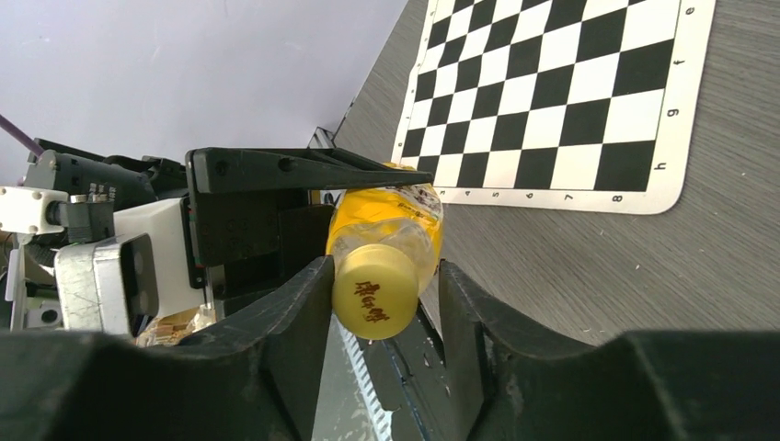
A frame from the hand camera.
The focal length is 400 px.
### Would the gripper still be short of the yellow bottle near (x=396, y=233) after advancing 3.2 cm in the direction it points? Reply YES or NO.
NO.

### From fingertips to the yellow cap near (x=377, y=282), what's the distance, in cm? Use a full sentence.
The Euclidean distance from the gripper fingertips to the yellow cap near (x=377, y=282) is 1.8 cm.

